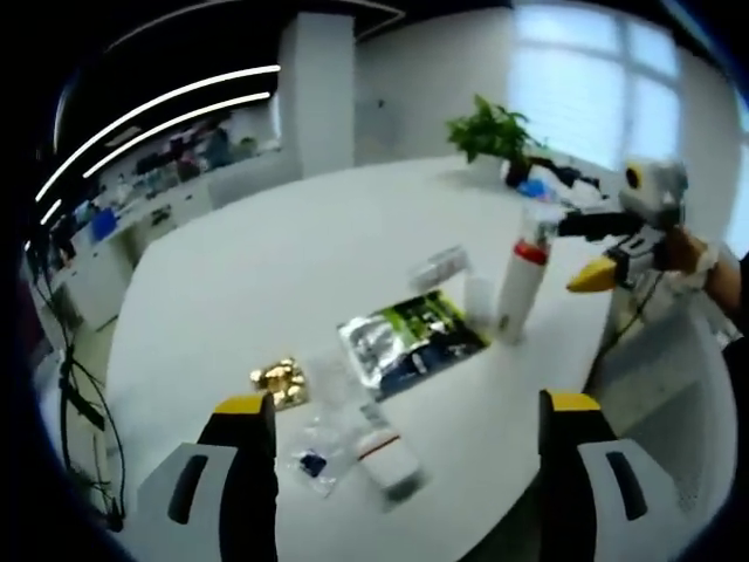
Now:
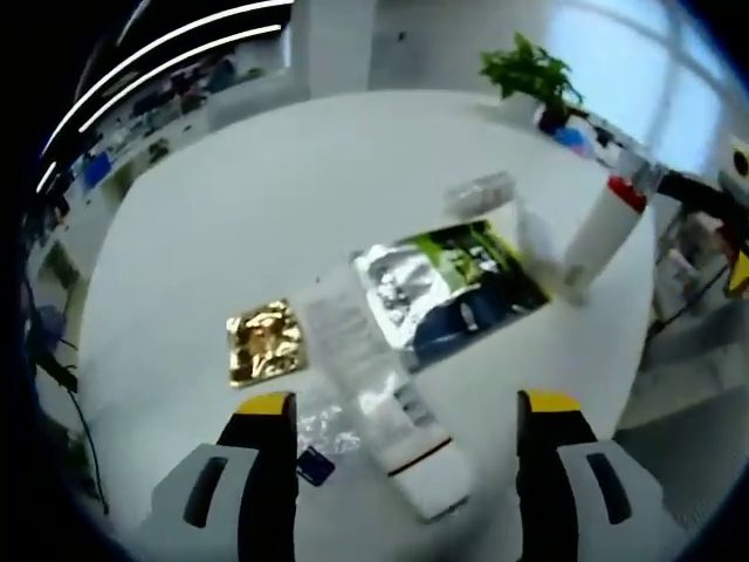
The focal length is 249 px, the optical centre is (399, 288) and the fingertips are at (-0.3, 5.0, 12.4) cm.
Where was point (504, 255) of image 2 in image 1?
[452, 316]
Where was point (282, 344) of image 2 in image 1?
[291, 387]
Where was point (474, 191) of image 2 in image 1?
[430, 268]
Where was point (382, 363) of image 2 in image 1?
[357, 395]
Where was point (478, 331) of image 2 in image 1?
[427, 373]
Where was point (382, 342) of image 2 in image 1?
[357, 382]
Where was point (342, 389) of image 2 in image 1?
[331, 410]
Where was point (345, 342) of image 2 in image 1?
[333, 383]
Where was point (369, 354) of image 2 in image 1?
[349, 390]
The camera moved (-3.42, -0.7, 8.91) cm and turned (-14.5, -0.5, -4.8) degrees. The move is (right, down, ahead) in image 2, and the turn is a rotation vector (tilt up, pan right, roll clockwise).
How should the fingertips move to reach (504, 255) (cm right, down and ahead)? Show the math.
Match in image 1: (452, 316)
Lens distortion: too large to triangulate
Depth by eye ≈ 23.2 cm
Right of the camera ≈ 10.5 cm
Down from the camera ≈ -3.2 cm
Offset = (right, down, depth) − fingertips = (10.5, -3.2, 23.2) − (-0.3, 5.0, 12.4) = (10.8, -8.2, 10.8) cm
Would closing now pinch that exact spot? no
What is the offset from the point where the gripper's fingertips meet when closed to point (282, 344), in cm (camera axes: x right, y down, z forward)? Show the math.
Match in image 1: (291, 387)
Lens distortion: too large to triangulate
Depth by eye ≈ 16.6 cm
Right of the camera ≈ -8.7 cm
Down from the camera ≈ 4.2 cm
Offset = (right, down, depth) − fingertips = (-8.7, 4.2, 16.6) − (-0.3, 5.0, 12.4) = (-8.4, -0.8, 4.2) cm
Would closing now pinch that exact spot? no
